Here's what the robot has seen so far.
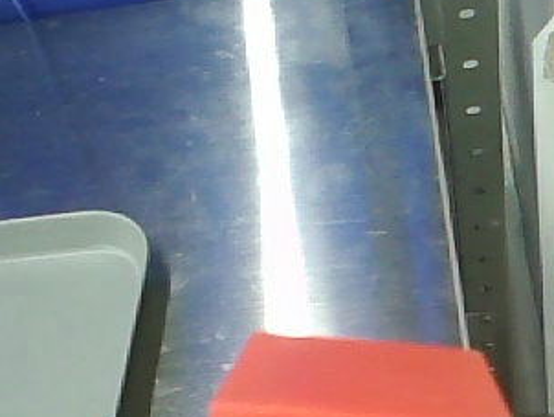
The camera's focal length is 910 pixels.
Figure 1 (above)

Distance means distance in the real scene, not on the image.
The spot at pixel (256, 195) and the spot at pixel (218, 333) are 0.079 meters apart.
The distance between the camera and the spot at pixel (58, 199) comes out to 0.451 meters.
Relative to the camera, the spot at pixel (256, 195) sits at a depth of 0.422 meters.
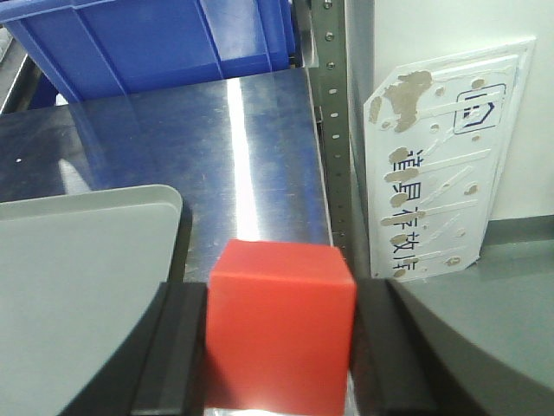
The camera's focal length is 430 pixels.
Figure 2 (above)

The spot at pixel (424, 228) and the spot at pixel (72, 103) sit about 0.798 meters from each other.
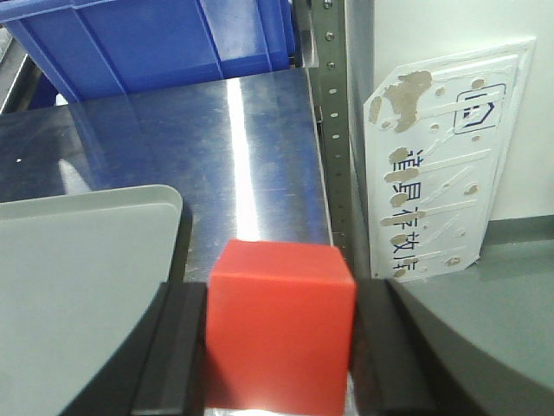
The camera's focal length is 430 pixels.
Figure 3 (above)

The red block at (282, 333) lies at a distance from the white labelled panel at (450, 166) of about 0.896 meters.
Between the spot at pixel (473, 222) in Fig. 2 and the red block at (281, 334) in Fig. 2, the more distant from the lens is the spot at pixel (473, 222) in Fig. 2.
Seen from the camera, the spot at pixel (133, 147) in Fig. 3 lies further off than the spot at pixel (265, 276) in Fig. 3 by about 0.386 meters.
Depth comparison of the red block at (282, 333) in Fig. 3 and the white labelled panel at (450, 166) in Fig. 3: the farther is the white labelled panel.
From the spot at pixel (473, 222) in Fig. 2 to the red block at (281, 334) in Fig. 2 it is 1.059 meters.
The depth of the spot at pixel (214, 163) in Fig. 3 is 0.438 meters.
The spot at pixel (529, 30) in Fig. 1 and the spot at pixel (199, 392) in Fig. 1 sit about 0.581 meters from each other.
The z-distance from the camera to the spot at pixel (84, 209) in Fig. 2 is 0.411 meters.
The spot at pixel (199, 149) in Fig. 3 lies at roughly 0.458 meters from the camera.
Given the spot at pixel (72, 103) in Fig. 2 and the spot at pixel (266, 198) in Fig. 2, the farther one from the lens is the spot at pixel (72, 103) in Fig. 2.
